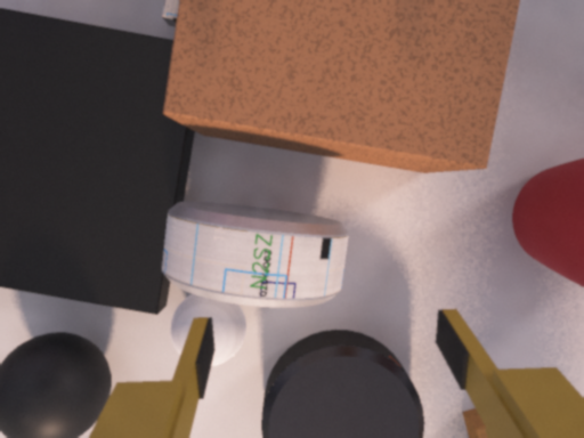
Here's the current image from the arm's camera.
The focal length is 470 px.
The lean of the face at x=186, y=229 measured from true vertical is 49°.
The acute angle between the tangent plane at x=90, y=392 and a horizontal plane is 64°.
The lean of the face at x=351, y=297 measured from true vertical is 90°.
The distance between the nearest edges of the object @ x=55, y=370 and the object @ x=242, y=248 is 0.064 metres.
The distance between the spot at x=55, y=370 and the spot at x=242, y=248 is 0.119 metres.
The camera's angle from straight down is 4°.
